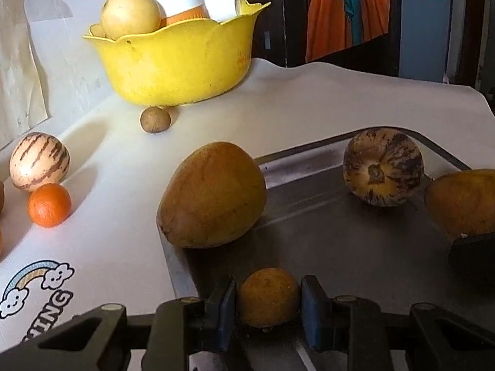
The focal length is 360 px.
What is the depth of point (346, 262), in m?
0.188
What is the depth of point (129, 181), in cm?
26.8
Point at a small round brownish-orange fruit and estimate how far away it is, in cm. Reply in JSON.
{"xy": [268, 296], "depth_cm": 13.9}
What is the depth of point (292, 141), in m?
0.305
